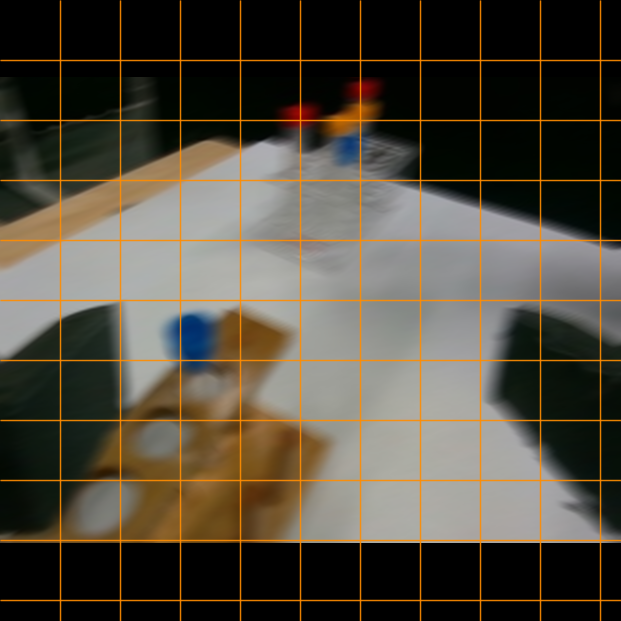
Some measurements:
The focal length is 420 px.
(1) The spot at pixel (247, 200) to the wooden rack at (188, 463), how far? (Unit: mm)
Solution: 374 mm.
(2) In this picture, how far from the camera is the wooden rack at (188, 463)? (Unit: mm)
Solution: 146 mm.
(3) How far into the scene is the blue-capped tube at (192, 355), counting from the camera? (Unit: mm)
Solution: 144 mm.
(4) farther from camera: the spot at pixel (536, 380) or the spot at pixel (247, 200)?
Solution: The spot at pixel (247, 200).
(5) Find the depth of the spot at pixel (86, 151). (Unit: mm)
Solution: 1895 mm.
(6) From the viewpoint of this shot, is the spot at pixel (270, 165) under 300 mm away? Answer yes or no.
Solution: No.
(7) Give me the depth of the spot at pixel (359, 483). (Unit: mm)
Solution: 242 mm.
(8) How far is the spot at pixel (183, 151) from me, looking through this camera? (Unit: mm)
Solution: 600 mm.
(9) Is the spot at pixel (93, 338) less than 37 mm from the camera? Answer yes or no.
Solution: No.
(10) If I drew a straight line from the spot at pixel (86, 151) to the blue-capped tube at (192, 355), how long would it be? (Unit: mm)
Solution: 2167 mm.
